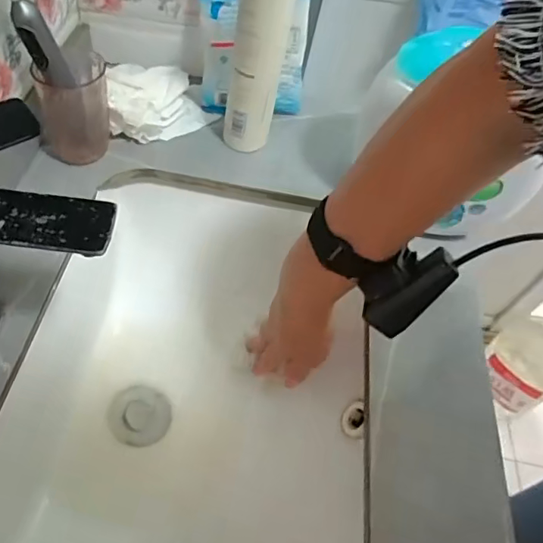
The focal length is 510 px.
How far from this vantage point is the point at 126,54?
61.5cm

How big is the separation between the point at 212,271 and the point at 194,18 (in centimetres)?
30.2

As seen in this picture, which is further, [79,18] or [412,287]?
[79,18]

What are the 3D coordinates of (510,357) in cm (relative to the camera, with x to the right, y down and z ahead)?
(52.0, 18.6, 125.0)

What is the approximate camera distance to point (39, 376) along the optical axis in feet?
1.642

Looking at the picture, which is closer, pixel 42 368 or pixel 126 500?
pixel 126 500

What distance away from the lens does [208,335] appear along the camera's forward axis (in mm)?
582

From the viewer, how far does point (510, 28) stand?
0.234 meters

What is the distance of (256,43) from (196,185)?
0.524 ft

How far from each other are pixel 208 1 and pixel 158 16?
7.3 cm

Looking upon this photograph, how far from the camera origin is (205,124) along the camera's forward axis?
1.925ft

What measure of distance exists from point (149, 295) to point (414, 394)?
0.301 m

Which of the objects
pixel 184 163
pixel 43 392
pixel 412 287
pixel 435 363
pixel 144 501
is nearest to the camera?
pixel 412 287

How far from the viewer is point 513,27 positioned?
0.234 metres

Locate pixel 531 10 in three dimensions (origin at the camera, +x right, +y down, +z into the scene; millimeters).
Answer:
(110, -114, 231)

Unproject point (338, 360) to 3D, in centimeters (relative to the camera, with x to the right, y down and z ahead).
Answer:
(5.5, 7.9, 48.2)

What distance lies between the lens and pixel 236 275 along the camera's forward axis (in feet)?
1.963

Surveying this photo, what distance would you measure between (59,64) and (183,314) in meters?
0.297

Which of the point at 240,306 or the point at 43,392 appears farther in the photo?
the point at 240,306

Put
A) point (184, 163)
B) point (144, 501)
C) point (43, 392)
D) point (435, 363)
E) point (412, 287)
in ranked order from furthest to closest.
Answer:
point (184, 163), point (43, 392), point (144, 501), point (435, 363), point (412, 287)

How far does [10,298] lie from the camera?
0.415 m

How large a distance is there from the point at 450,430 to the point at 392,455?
0.045 metres

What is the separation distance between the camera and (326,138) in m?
0.615
